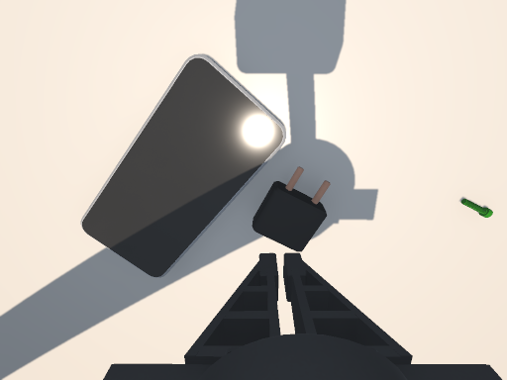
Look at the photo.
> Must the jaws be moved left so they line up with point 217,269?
Yes
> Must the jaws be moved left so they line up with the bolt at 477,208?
No
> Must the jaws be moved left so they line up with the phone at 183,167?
Yes
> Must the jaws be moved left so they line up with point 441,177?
No
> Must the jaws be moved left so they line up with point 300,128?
No
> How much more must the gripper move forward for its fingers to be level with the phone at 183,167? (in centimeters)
4.3 cm in the pointing direction.
